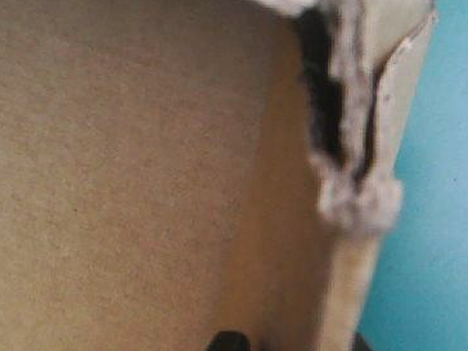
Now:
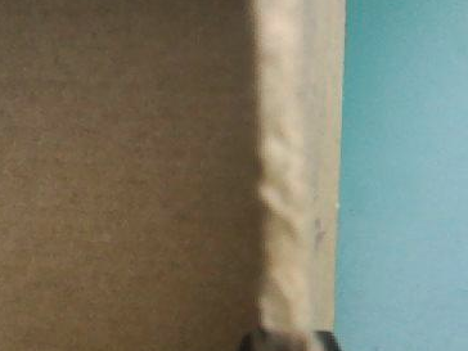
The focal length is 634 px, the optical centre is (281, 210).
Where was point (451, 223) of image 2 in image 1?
out of view
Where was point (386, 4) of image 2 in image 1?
out of view
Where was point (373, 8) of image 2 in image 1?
out of view
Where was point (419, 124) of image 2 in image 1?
out of view
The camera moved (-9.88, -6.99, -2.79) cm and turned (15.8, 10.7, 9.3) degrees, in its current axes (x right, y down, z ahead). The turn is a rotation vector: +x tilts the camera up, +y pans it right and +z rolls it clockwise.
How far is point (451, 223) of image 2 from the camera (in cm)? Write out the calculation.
In image 1: out of view, so can't triangulate
Depth by eye ~ 31.0 cm
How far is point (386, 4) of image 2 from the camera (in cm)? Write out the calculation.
In image 1: out of view, so can't triangulate
Depth by eye ~ 35.5 cm
